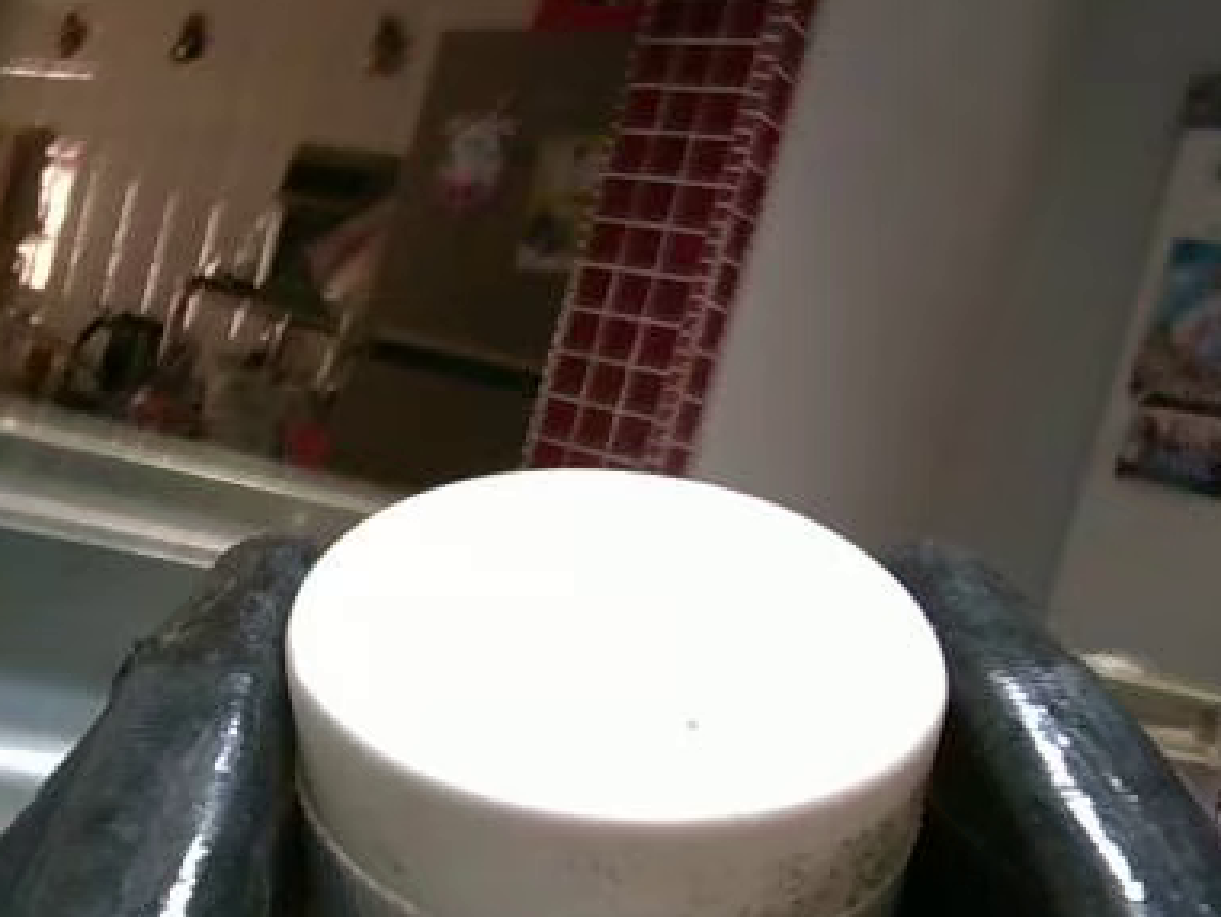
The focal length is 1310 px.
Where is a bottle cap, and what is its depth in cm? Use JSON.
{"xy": [616, 713], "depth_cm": 6.6}
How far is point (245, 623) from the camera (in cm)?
7.6
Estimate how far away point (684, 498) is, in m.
0.087
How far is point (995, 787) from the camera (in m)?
0.067
